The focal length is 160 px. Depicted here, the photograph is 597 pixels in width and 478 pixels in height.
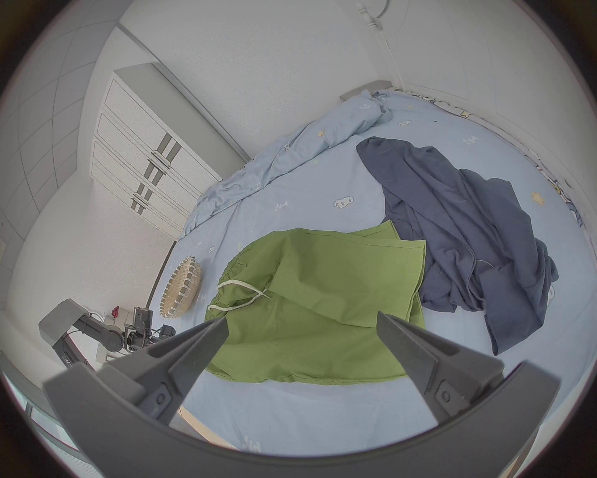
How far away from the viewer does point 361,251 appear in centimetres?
28.0

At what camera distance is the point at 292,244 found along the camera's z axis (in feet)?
1.028

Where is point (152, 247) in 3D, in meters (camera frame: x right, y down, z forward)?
(-2.350, 0.133, 2.065)

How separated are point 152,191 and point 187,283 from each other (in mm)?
1719

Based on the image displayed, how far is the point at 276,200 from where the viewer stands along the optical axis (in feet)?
1.905

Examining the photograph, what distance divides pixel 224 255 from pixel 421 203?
1.991ft

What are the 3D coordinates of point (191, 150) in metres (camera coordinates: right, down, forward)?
(-0.888, -0.741, 1.088)

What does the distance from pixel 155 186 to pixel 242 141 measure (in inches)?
42.59

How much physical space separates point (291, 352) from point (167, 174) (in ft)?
5.955

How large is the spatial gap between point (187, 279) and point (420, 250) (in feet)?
2.060

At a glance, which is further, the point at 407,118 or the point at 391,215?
the point at 407,118

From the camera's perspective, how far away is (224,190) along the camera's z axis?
88.7 centimetres

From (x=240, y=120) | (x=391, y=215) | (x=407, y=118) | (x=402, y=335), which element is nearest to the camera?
(x=402, y=335)

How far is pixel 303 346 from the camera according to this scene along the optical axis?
0.790 ft

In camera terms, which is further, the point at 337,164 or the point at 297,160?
the point at 297,160

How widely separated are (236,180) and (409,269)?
89.8cm

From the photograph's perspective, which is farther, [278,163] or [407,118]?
[278,163]

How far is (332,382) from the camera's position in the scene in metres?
0.189

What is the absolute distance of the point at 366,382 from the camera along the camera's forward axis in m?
0.169

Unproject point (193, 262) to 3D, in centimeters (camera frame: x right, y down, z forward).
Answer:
(-39.0, 8.6, 53.4)

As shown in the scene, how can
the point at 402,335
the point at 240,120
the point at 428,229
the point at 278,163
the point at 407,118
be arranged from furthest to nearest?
the point at 240,120
the point at 278,163
the point at 407,118
the point at 428,229
the point at 402,335

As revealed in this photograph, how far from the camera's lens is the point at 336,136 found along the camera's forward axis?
0.568 meters

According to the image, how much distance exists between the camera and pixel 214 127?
4.448 feet
